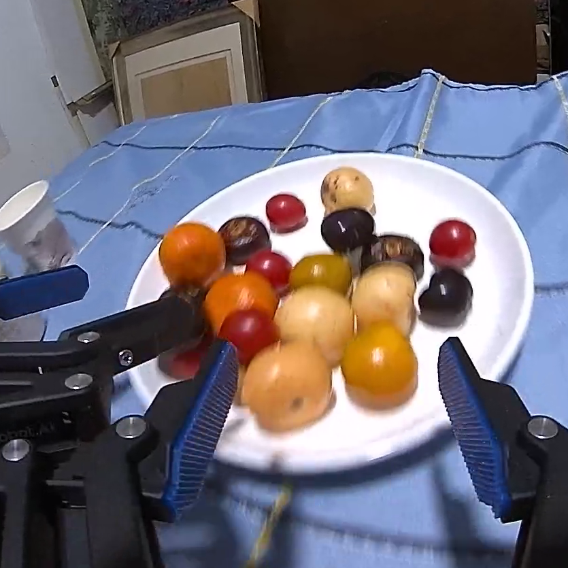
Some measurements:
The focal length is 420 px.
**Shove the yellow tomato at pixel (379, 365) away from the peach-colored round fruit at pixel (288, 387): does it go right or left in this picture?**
Right

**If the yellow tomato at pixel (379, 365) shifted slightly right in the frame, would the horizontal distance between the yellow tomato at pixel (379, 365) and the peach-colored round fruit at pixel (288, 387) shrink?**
No

